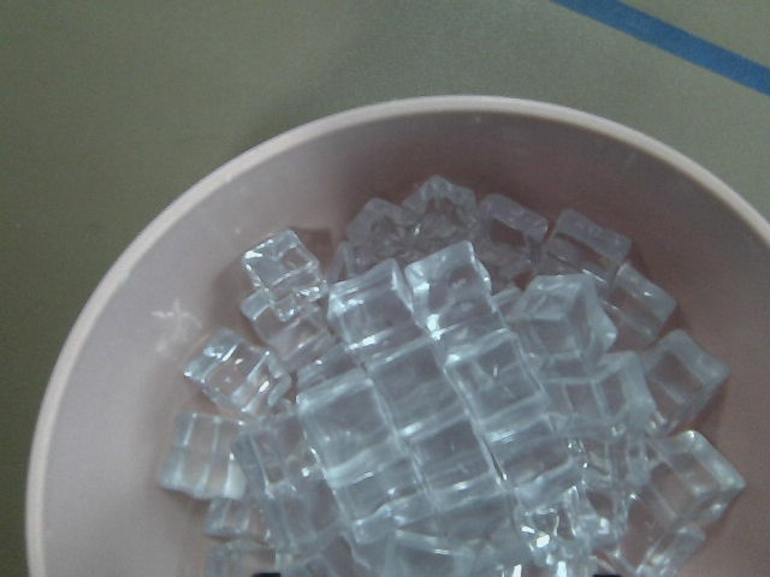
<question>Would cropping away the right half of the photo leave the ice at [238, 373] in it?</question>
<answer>Yes.</answer>
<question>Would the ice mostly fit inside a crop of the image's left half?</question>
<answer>Yes.</answer>
